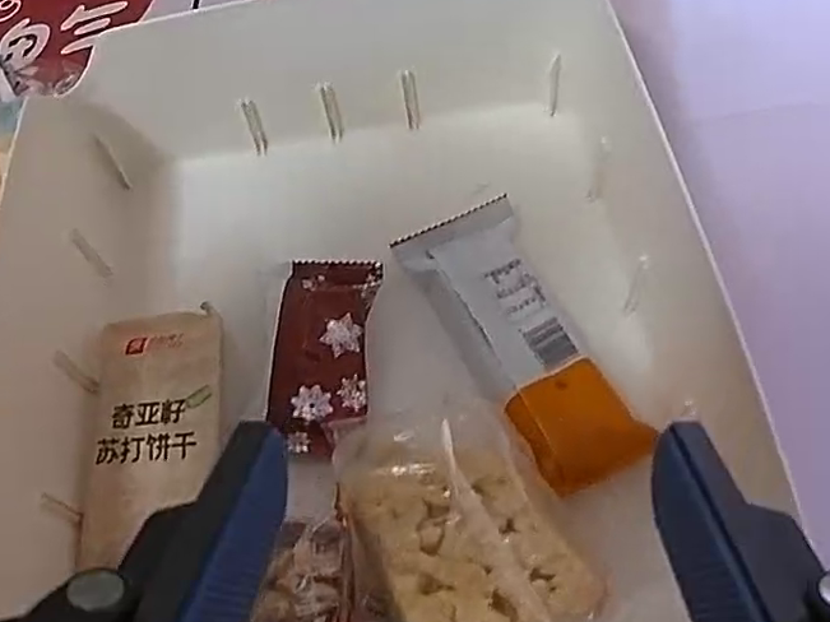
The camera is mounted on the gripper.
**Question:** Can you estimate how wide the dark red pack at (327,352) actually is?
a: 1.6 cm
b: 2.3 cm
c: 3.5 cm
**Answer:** c

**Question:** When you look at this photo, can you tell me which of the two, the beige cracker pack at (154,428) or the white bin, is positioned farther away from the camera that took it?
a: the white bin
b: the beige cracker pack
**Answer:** a

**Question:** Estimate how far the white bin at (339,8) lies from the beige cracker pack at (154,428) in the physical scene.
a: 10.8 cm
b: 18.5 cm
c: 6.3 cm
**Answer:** b

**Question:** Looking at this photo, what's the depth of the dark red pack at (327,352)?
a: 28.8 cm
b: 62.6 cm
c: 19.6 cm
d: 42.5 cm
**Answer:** a

